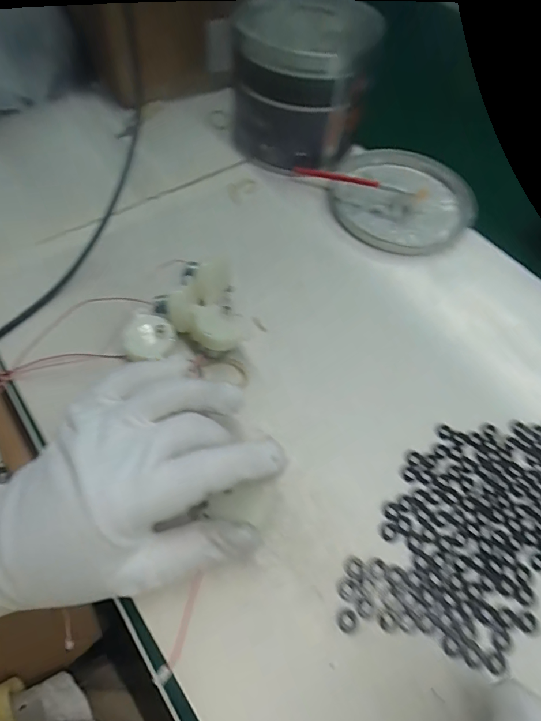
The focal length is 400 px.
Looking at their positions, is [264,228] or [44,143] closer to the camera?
[264,228]

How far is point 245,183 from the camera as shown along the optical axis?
0.377m

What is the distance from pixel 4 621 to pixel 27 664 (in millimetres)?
39

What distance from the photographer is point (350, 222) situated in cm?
35.8

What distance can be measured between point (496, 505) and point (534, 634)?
64mm

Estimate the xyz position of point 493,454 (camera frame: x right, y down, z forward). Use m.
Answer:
(0.145, 0.061, 0.259)

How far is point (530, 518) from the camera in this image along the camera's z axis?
0.240 m

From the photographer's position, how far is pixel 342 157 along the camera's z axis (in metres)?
0.392

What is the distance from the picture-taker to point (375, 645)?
0.661 ft

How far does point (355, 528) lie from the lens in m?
0.229

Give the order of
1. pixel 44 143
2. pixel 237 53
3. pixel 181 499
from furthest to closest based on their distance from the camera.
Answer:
1. pixel 44 143
2. pixel 237 53
3. pixel 181 499

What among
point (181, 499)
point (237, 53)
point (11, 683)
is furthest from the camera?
point (237, 53)

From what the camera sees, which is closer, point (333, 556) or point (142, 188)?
point (333, 556)

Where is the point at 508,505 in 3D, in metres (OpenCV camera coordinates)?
(0.145, 0.088, 0.243)

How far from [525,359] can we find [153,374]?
26.9 centimetres

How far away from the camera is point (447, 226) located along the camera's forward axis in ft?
1.186

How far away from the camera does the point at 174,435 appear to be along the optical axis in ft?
0.643

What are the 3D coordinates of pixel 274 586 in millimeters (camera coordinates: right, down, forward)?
(2, 119, 210)

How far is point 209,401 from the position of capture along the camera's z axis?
218 mm

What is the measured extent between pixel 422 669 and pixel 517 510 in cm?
10.7

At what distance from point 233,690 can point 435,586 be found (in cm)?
11.6

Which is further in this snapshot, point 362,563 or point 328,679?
point 362,563
